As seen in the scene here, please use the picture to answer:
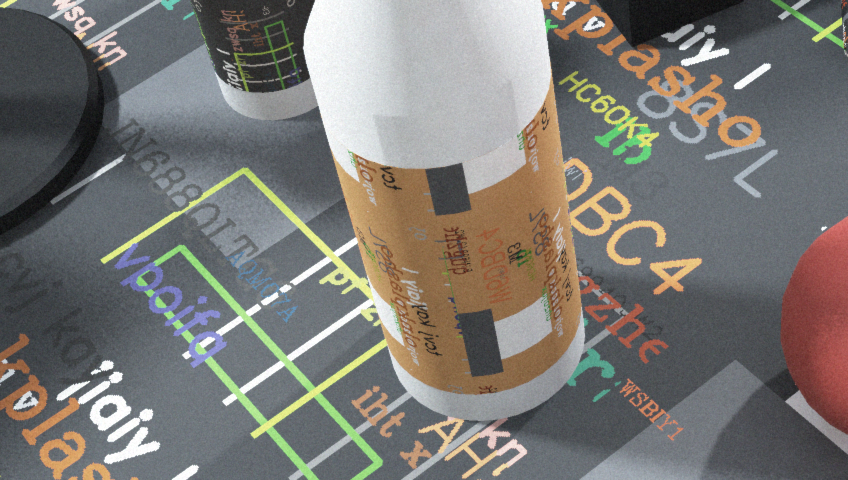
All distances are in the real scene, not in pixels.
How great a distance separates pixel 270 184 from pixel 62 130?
0.083 metres

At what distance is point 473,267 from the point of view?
18.47 inches

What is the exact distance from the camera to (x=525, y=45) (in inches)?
16.81

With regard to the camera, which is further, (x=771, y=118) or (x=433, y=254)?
(x=771, y=118)

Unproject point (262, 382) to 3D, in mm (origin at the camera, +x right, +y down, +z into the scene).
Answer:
(-54, 47, 552)

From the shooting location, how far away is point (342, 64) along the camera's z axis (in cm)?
42.4

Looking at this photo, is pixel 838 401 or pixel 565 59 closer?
pixel 838 401

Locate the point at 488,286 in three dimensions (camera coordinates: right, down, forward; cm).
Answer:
(1.9, 1.3, 47.7)

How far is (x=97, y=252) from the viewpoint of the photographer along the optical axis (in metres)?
0.600

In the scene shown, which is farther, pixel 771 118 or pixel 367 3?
pixel 771 118

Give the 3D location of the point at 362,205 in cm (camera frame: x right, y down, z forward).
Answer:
(-1.7, -1.0, 46.4)

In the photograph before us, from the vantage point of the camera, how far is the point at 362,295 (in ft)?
1.865

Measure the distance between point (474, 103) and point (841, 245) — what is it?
123 millimetres

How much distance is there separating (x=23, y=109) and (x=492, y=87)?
0.889 ft

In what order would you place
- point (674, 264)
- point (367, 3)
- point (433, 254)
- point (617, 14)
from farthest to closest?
point (617, 14)
point (674, 264)
point (433, 254)
point (367, 3)

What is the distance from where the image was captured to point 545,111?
1.472 ft

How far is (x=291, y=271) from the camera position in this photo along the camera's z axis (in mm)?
580

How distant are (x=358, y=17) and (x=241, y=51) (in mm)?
194

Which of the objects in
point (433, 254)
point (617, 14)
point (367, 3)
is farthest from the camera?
point (617, 14)

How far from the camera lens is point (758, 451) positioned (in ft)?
1.662

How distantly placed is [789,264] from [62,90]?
0.281 meters

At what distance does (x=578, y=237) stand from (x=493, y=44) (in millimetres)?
162

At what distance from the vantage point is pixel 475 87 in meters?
0.420
